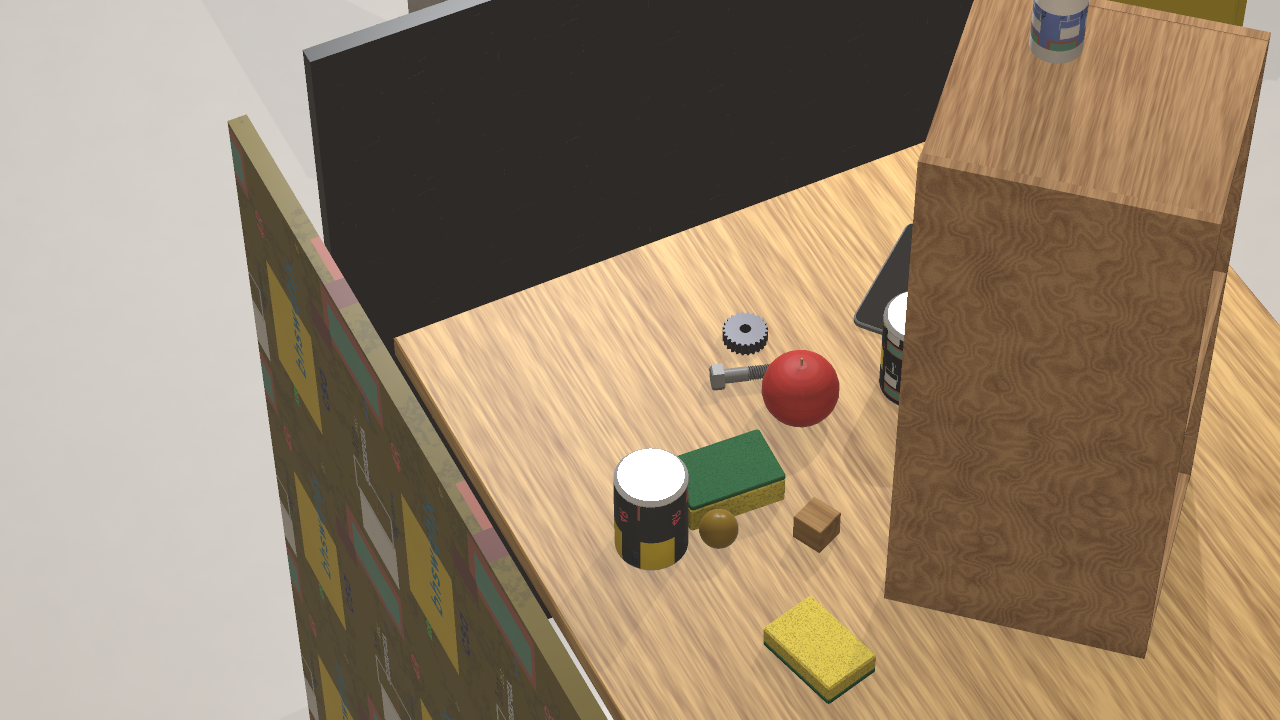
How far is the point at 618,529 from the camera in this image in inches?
134.33

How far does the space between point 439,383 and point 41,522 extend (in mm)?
1097

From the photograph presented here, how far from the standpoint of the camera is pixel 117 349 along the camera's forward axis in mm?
4710

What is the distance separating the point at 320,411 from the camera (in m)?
3.39

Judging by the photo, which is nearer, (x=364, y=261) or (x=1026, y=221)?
(x=1026, y=221)

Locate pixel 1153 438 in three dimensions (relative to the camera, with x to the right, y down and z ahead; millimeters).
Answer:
(465, 71, 3117)

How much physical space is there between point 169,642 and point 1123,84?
5.971 feet

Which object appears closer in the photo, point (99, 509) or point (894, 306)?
point (894, 306)

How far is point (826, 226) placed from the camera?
374.1 cm

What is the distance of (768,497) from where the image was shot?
3.48 m

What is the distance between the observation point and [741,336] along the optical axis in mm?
3617

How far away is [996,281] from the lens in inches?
119.07

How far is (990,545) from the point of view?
3.30m

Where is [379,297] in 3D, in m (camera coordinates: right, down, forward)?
(-0.289, -0.069, 3.815)

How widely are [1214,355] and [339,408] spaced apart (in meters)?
0.94

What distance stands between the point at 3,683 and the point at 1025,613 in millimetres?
1543

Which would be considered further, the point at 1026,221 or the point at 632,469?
the point at 632,469

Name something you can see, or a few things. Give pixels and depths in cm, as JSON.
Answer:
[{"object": "bolt", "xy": [734, 375], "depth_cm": 357.9}, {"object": "sponge", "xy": [819, 649], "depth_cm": 333.8}]
